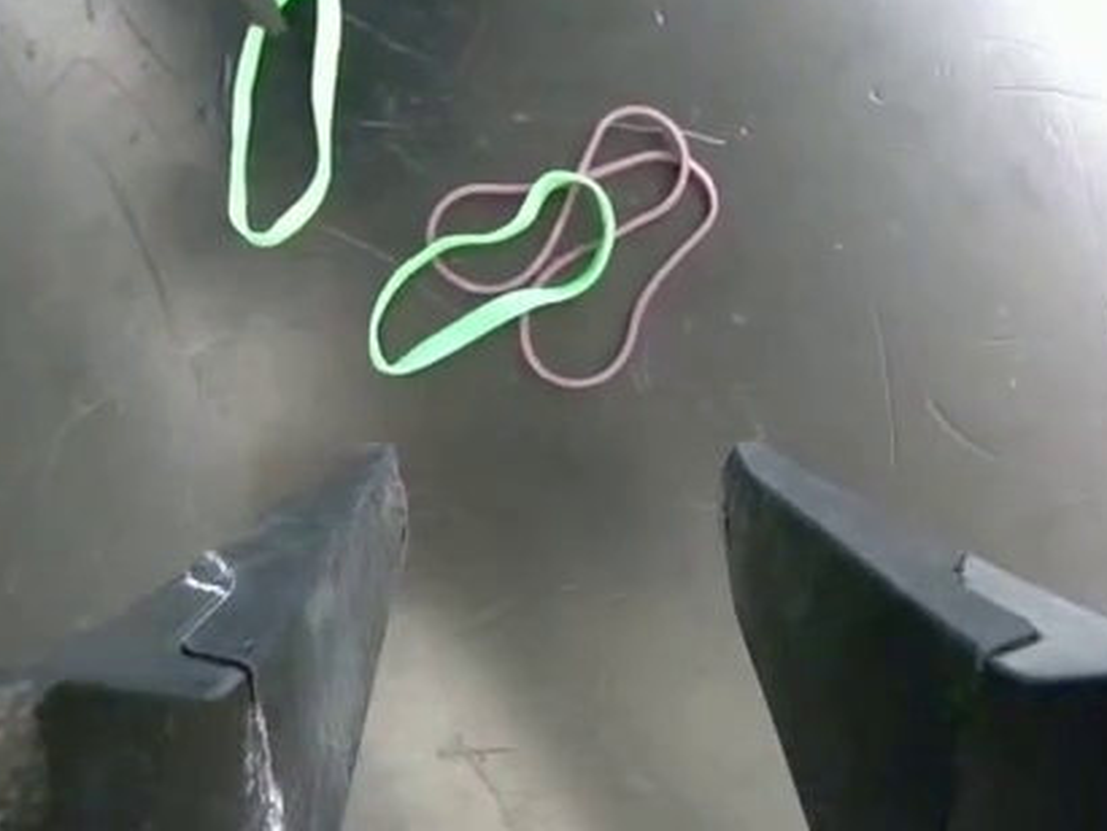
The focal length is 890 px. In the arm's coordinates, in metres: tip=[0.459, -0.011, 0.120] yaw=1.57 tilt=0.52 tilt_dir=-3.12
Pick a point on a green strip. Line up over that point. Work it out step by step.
Green strip: at (525, 300)
Spot straight below the gripper: (545, 495)
Gap right in the image ~ -0.005 m
Gap up in the image ~ 0.050 m
Image right, in the arm's axes = (cos(yaw), sin(yaw)) = (cos(1.57), sin(1.57)) = (0.001, 1.000)
Image up, in the arm's axes = (-sin(yaw), cos(yaw)) = (-1.000, 0.001)
Move = gap right * image right + gap up * image up = -0.005 * (0.001, 1.000) + 0.050 * (-1.000, 0.001) = (-0.050, -0.005) m
New position = tip + move = (0.459, -0.011) + (-0.050, -0.005) = (0.409, -0.016) m
Distance to move = sqrt((-0.050)**2 + (-0.005)**2) = 0.050 m
Lined up before the move (within 0.02 m)? 0.050 >= 0.02, so no
